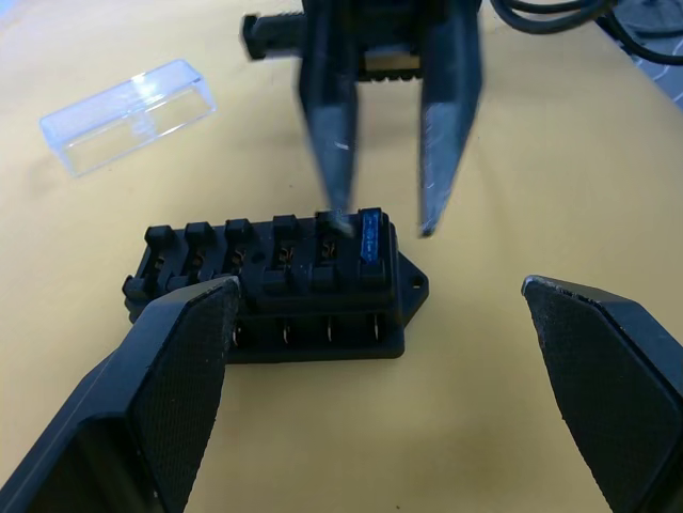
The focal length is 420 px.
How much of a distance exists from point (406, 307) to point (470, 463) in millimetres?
52

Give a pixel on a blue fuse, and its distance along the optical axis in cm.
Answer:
(370, 236), 12.9 cm

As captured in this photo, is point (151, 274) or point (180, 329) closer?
point (180, 329)

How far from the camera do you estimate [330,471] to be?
11.4cm

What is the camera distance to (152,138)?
0.782ft

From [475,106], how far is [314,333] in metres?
0.085

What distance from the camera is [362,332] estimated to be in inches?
5.35

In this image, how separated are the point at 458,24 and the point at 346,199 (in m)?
0.061

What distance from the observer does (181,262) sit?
0.472ft

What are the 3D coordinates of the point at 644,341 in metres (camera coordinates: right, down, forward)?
(0.050, 0.015, 0.065)

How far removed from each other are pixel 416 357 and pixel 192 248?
0.288 ft

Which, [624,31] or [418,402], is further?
[624,31]

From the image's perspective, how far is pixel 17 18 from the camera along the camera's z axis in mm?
417

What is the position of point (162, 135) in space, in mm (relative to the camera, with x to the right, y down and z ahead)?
(-99, -67, 239)

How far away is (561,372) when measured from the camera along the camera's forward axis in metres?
0.084

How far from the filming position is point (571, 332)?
8.1cm

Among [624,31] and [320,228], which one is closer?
[320,228]

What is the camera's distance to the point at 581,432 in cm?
7.7
